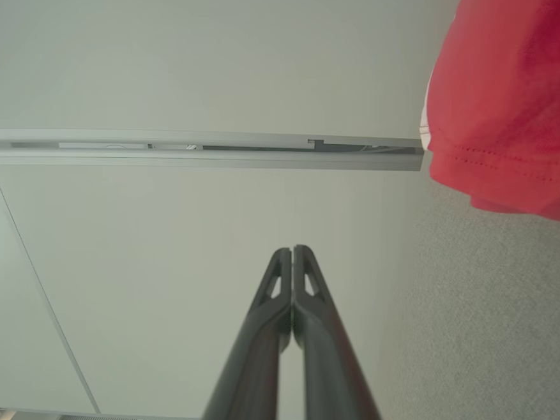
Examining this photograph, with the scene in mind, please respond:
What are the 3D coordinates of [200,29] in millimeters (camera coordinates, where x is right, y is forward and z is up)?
(-154, 627, 352)

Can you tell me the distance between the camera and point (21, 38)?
0.66 m

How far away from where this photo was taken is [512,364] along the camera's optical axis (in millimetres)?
197

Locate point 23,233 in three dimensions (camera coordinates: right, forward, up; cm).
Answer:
(-70.2, 86.1, -6.6)

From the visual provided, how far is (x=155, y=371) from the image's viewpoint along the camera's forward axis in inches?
41.11

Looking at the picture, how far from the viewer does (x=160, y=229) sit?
82.2 centimetres

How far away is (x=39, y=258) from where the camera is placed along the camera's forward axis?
2.925 ft

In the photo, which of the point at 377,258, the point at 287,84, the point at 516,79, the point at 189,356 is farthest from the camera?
the point at 189,356

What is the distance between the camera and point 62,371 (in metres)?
1.09

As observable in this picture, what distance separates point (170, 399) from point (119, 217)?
0.72m

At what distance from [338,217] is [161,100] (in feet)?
1.56

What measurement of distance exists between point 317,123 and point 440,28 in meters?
0.29

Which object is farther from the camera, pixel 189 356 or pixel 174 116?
pixel 189 356

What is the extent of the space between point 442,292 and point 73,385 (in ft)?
4.47

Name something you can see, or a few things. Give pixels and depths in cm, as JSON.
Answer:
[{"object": "garment", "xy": [552, 100], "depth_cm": 9.7}]

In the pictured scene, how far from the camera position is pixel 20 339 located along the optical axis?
40.91 inches

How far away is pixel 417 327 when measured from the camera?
1.177 ft

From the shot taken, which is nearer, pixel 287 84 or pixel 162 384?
pixel 287 84
